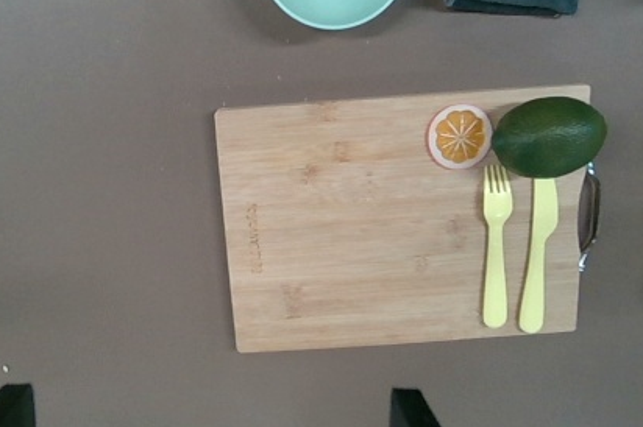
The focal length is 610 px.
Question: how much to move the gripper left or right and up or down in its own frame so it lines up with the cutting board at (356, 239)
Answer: The gripper should go 106 millimetres right and 38 millimetres down.

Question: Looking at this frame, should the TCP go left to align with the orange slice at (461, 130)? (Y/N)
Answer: N.

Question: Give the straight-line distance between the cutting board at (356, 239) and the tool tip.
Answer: Around 409 millimetres to the cutting board at (356, 239).

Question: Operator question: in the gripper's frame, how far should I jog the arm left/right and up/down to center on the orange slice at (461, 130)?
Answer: The alignment correction needed for the orange slice at (461, 130) in the end effector's frame is 192 millimetres right and 64 millimetres up.

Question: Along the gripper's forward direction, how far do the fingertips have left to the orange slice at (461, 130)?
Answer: Close to 374 millimetres.

